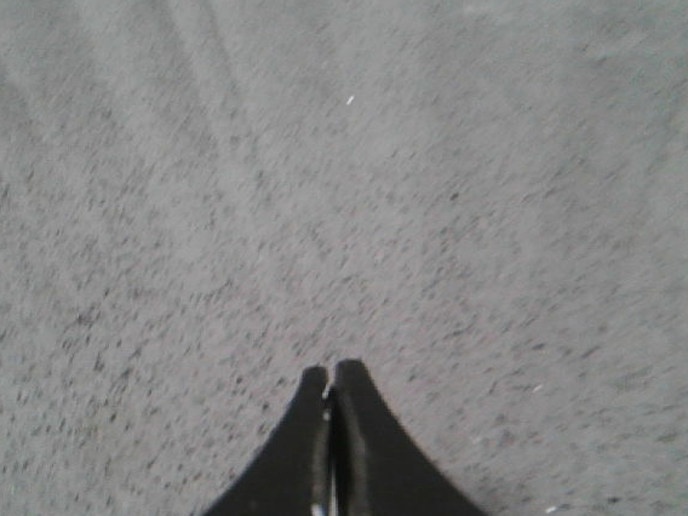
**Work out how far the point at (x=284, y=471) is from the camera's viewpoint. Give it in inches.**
around 3.0 inches

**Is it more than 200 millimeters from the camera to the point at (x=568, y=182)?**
yes

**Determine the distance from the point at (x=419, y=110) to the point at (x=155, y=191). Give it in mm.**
around 150 millimeters

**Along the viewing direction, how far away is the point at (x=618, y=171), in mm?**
around 284 millimeters

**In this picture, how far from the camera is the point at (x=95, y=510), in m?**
around 0.179 meters

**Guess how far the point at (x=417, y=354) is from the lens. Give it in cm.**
around 21.4 centimeters

